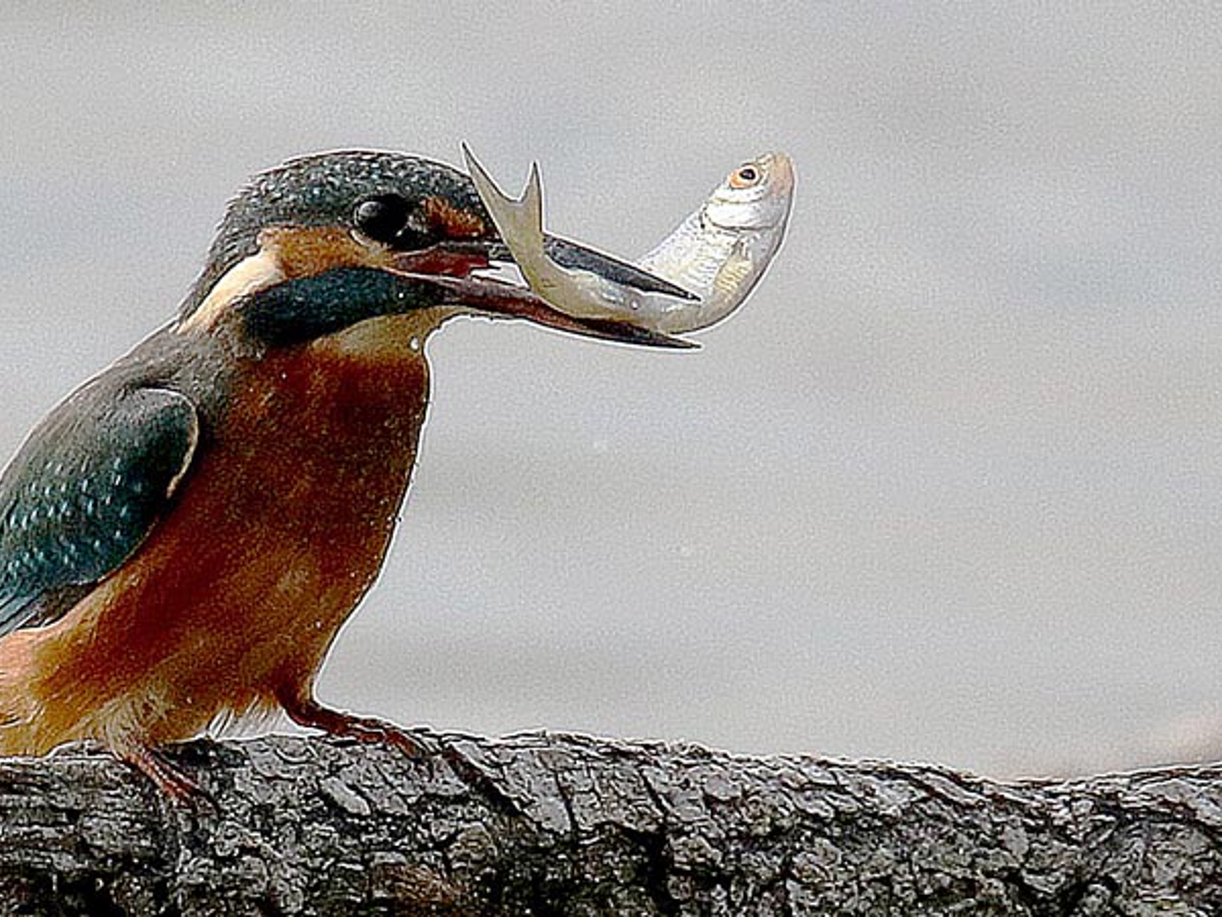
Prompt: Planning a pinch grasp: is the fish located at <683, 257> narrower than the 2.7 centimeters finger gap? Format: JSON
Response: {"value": true}

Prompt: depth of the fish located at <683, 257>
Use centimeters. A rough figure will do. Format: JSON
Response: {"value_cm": 55}

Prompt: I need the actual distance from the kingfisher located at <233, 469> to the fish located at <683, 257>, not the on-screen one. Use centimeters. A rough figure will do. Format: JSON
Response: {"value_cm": 7}

